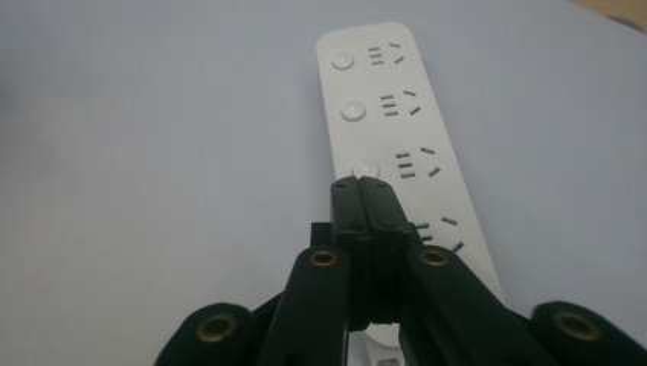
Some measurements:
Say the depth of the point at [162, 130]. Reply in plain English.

Estimated at 0.246 m.

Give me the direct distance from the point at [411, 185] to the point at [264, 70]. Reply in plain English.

Around 0.158 m, point to point.

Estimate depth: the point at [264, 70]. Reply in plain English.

The camera is 0.265 m from the point at [264, 70].

